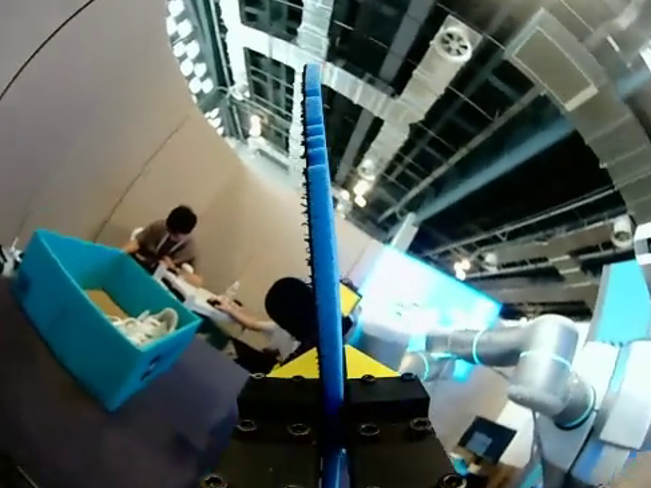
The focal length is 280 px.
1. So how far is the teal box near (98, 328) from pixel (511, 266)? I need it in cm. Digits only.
889.8
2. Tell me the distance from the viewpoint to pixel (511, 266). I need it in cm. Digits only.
702.9
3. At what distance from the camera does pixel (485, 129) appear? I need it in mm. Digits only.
5065
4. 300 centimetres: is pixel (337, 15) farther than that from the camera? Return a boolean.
true
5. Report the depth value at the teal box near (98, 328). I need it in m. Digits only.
0.293
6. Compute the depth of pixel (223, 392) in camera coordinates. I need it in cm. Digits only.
64.8
